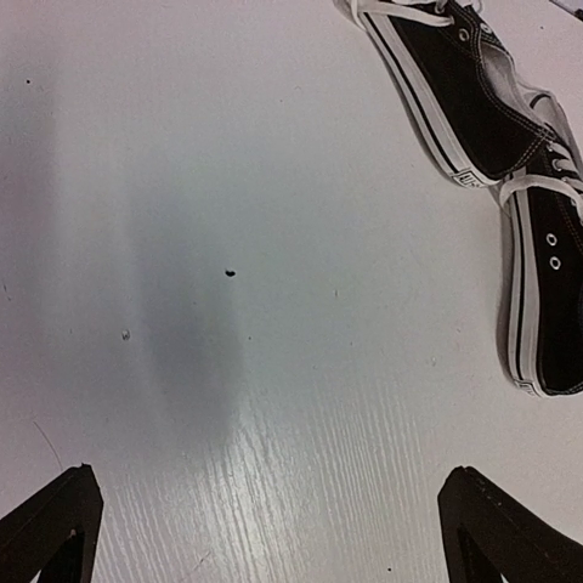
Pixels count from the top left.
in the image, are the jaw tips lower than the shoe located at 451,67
Yes.
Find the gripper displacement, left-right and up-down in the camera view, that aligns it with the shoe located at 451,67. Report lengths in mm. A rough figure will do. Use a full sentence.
To center the shoe located at 451,67 on the tool axis, the gripper moves 116 millimetres right and 117 millimetres up.
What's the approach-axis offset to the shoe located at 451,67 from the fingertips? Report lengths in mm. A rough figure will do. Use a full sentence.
Moving straight along its axis, the tool tip reaches the level of the shoe located at 451,67 after 210 millimetres.
